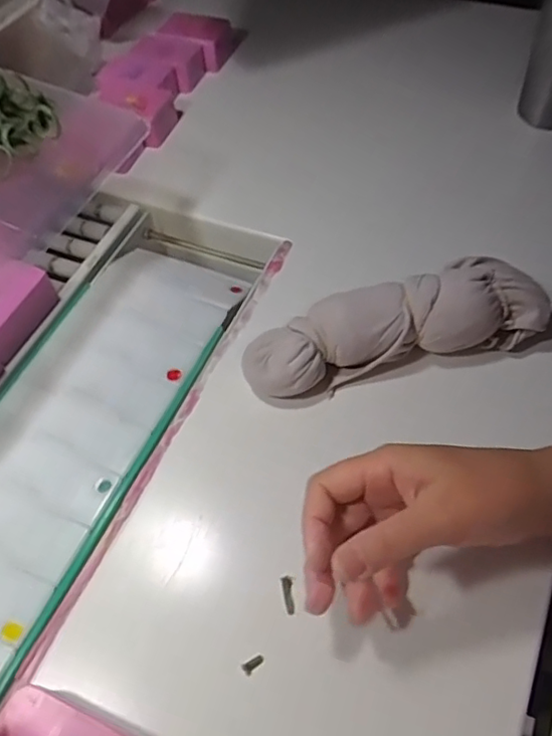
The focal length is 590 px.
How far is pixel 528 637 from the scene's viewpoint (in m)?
0.325

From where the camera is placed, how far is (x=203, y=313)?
1.503 ft

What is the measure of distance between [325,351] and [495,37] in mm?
515

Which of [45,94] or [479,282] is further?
[45,94]

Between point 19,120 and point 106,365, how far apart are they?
18.1 centimetres

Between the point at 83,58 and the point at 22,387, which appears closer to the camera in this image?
the point at 22,387

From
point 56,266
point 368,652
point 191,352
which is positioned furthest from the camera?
point 56,266

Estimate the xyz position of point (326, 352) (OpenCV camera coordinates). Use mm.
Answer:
(34, -10, 402)

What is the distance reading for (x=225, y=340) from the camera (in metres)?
0.451

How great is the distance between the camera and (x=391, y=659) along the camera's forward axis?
0.318 meters

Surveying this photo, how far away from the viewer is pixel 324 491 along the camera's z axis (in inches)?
12.16

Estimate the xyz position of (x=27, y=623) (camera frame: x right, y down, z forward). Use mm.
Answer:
(-143, 148, 333)

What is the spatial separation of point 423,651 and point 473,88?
2.133 ft

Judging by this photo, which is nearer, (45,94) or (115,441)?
(115,441)

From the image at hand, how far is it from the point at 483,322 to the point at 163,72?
16.56 inches

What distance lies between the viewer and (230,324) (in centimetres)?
45.6

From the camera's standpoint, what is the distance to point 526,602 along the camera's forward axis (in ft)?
1.090

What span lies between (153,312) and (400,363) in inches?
7.49

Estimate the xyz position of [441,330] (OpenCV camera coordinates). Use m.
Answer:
(0.112, -0.025, 0.403)

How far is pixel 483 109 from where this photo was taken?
737 millimetres

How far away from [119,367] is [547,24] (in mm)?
465

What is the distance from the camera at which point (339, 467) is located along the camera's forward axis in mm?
312

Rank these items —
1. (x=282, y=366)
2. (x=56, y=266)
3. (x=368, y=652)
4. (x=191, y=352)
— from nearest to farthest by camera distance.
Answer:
1. (x=368, y=652)
2. (x=282, y=366)
3. (x=191, y=352)
4. (x=56, y=266)
